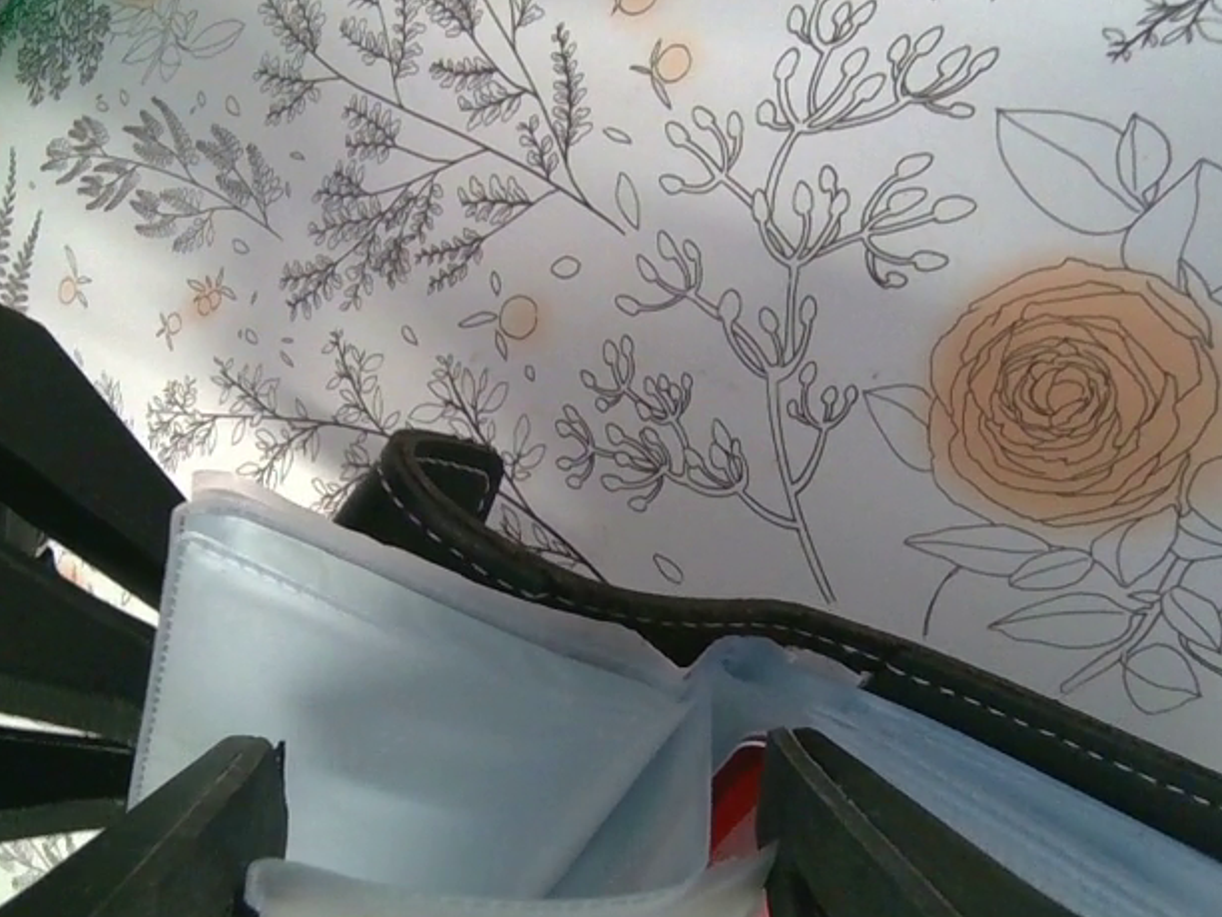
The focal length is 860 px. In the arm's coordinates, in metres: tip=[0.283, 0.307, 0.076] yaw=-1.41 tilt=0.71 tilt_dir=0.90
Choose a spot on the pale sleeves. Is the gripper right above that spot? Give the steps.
Pale sleeves: at (422, 730)
Spot straight below the gripper: (535, 777)
Error right in the picture ≈ -0.011 m
Error up in the picture ≈ 0.005 m
Picture right, in the arm's axes = (cos(yaw), sin(yaw)) = (cos(-1.41), sin(-1.41)) = (0.160, -0.987)
Picture up, in the arm's axes = (-sin(yaw), cos(yaw)) = (0.987, 0.160)
Move = error right × picture right + error up × picture up = -0.011 × (0.160, -0.987) + 0.005 × (0.987, 0.160) = (0.003, 0.012) m
Goal = tip + move = (0.283, 0.307) + (0.003, 0.012) = (0.286, 0.319) m
Distance to move = √(0.003² + 0.012²) = 0.012 m
Lined up (within 0.02 m)? 0.012 < 0.02, so yes
